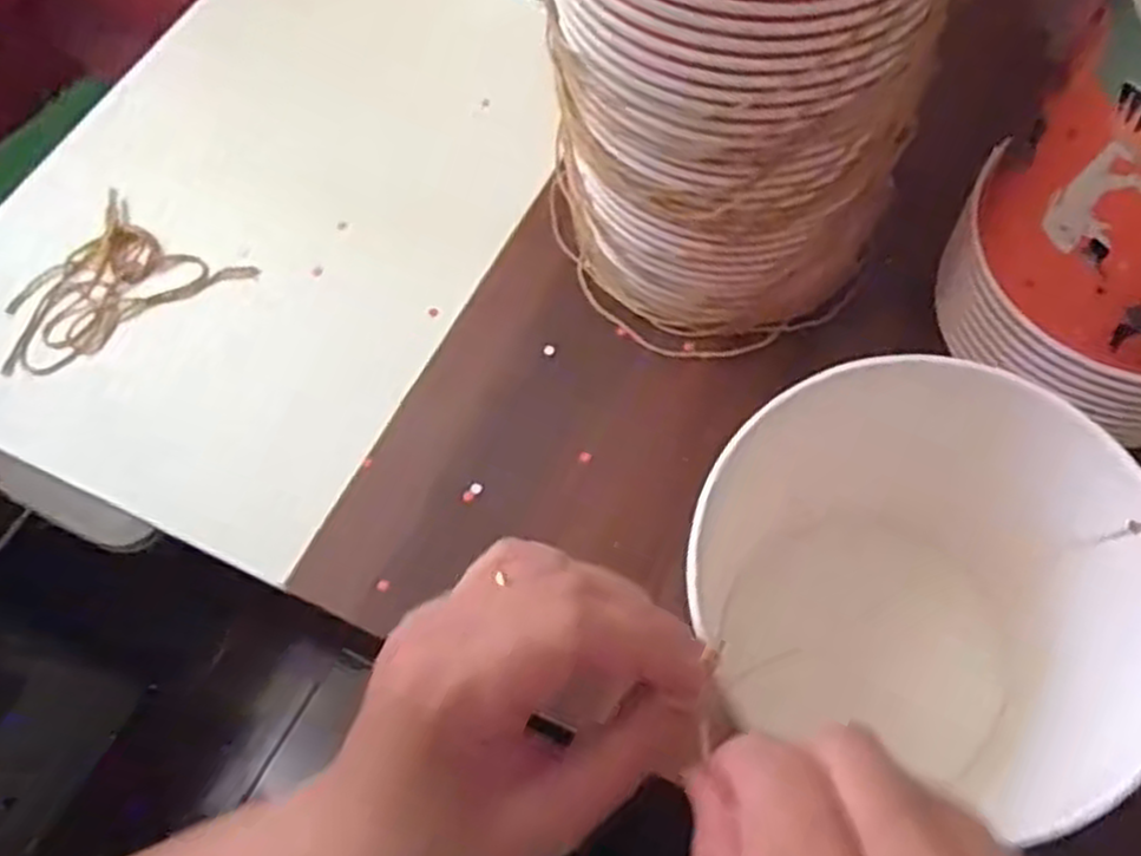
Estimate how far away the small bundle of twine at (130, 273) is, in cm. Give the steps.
Edges: (7, 375), (244, 265)
Real size ≈ 14.5 cm
Size in the image = √((244 - 7)² + (375 - 265)²) = 261 px
Focal length ≈ 900 px
Distance from the camera = focal length · real size / size in the image = 900 · 14.5 / 261 = 50.0 cm
